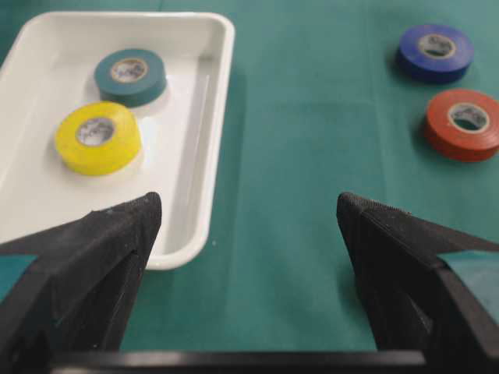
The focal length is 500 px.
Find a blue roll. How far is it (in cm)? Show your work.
Position in the image: (435, 52)
Edge pixels: (398, 47), (471, 60)
Apparent size = √((471 − 398)² + (60 − 47)²) = 74 px
Real size ≈ 7.4 cm
Depth = focal length × real size / apparent size = 500 × 7.4 / 74 = 50.0 cm
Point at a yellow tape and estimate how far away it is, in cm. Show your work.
Position in the image: (97, 138)
Edge pixels: (58, 152), (137, 126)
Apparent size = √((137 − 58)² + (152 − 126)²) = 83 px
Real size ≈ 7.4 cm
Depth = focal length × real size / apparent size = 500 × 7.4 / 83 = 44.6 cm
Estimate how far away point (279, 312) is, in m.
0.377
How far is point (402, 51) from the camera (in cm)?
51.7
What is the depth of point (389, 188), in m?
0.439
